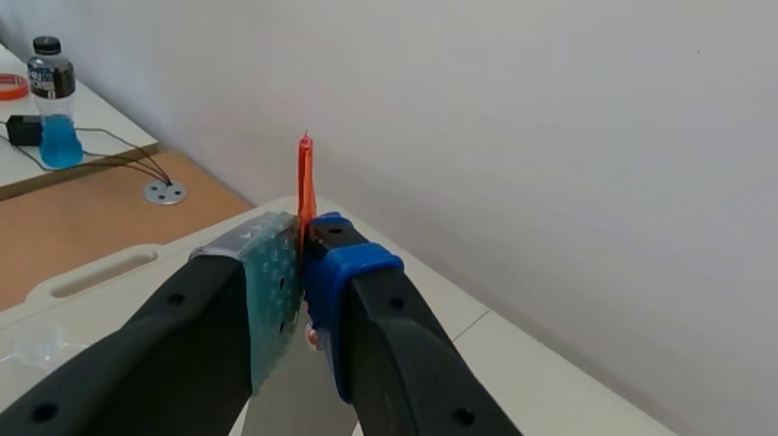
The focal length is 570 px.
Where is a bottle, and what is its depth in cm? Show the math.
Position in the image: (50, 69)
Opposite edges: (46, 37), (64, 167)
Apparent size = sqrt((64 - 46)**2 + (167 - 37)**2) = 131 px
Physical size ~ 22.8 cm
Distance from the camera = focal length * physical size / apparent size = 570 * 22.8 / 131 = 99.2 cm
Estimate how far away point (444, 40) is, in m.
0.68
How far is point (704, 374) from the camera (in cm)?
62.0
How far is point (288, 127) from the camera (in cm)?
91.2
